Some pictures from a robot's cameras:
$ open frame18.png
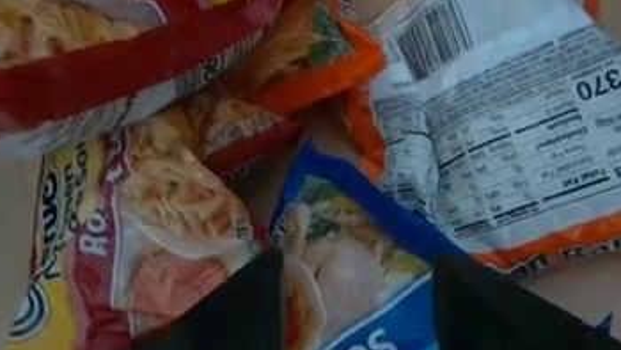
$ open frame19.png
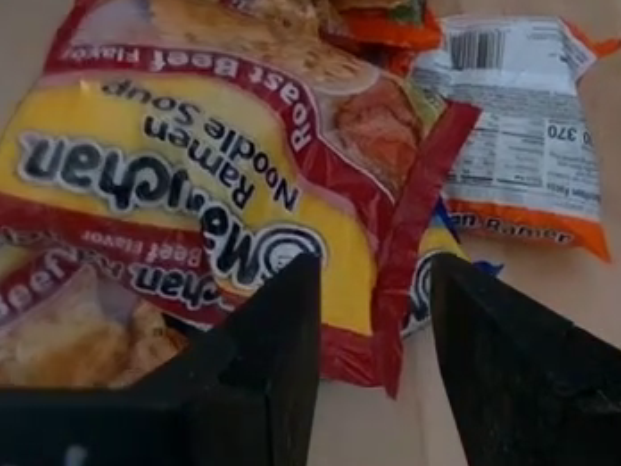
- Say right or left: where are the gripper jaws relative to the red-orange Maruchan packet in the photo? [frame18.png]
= left
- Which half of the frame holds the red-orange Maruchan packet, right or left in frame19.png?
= left
